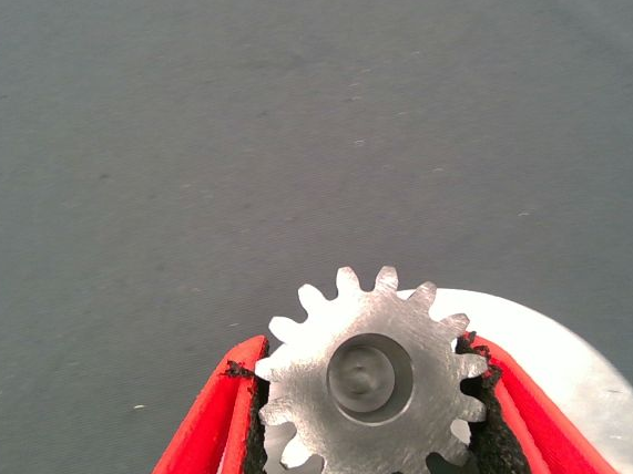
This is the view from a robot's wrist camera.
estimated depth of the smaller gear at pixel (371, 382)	0.078 m
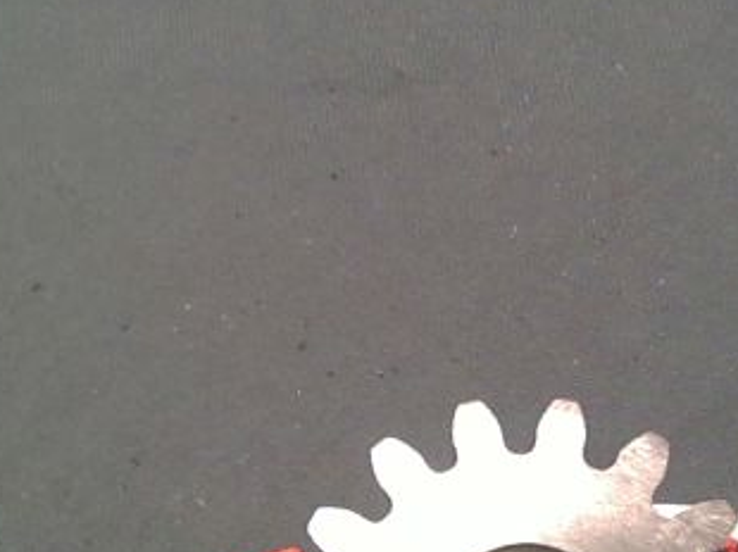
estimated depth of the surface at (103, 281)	0.173 m
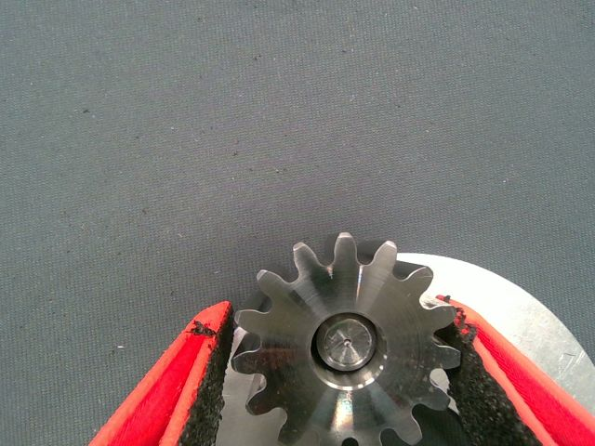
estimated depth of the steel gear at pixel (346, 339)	0.077 m
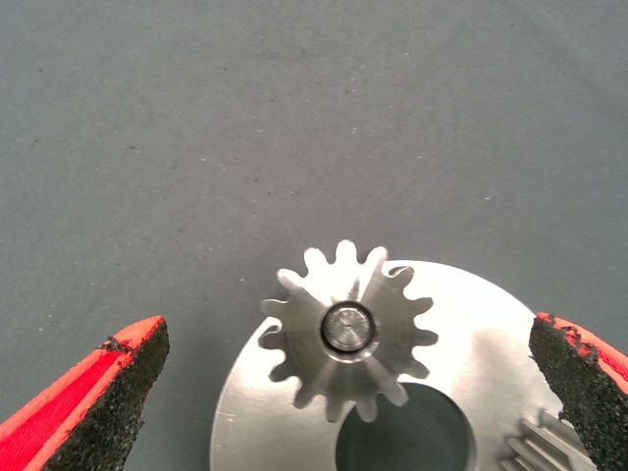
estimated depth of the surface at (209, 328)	0.142 m
